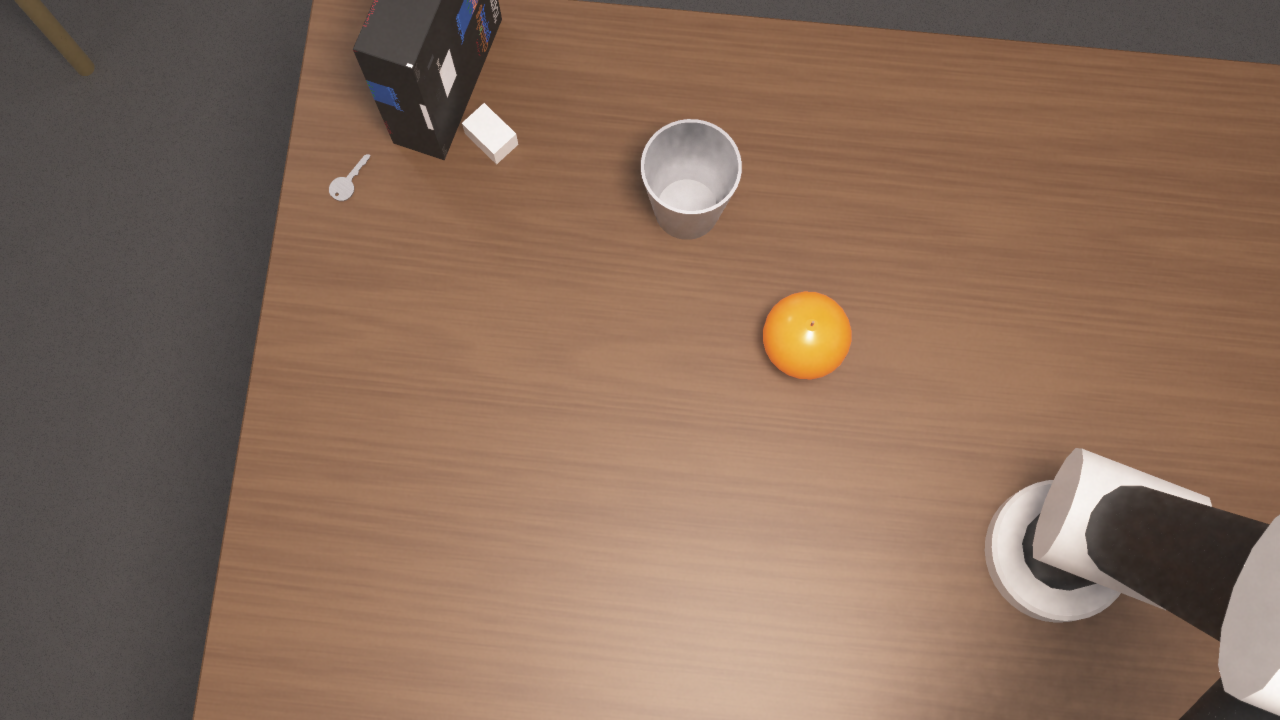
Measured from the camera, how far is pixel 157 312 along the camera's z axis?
2.137 metres

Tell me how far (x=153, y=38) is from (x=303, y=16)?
236mm

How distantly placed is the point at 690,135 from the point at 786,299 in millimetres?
176

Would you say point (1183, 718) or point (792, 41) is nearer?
point (1183, 718)

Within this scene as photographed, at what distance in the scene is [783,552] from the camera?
1325 millimetres

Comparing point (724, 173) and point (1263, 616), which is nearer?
point (1263, 616)

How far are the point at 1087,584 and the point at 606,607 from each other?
1.392 feet

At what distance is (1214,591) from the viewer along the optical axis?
78.3 cm

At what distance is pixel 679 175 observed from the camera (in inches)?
55.01

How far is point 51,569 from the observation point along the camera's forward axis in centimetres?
204.7

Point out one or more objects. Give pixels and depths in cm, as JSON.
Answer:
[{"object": "key", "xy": [346, 183], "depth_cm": 140.6}, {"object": "cup", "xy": [690, 176], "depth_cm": 140.1}]

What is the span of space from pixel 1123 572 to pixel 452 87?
0.746 meters

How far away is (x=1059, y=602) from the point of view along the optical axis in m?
1.281

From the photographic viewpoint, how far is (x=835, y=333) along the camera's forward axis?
51.27 inches

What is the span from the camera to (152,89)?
222.1 cm

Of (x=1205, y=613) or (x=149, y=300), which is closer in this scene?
(x=1205, y=613)

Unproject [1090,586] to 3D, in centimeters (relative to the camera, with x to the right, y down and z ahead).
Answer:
(40.4, 20.3, 128.4)

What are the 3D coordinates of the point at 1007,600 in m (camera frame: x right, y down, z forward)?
(0.336, 0.220, 1.310)
